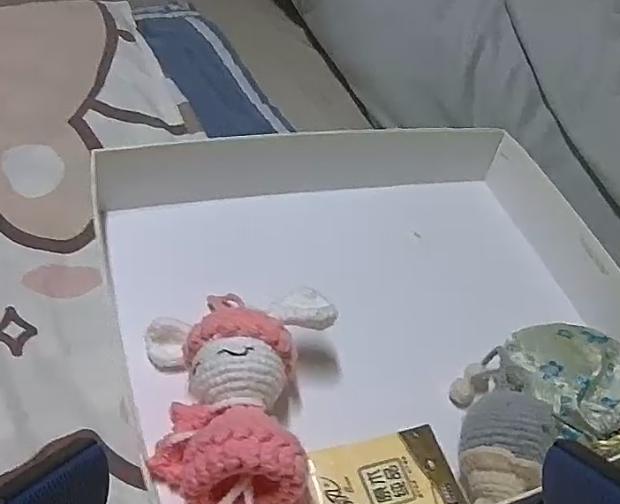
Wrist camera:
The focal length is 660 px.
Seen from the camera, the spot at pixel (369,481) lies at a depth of 29.0 centimetres.
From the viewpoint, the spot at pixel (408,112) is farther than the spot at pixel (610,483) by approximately 45.4 centimetres.
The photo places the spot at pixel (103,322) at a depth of 36.2 centimetres.
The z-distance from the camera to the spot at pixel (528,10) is 53.8 centimetres.
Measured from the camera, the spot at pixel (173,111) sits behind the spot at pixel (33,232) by 10.0 centimetres.
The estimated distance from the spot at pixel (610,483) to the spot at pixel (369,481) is 19.7 centimetres.
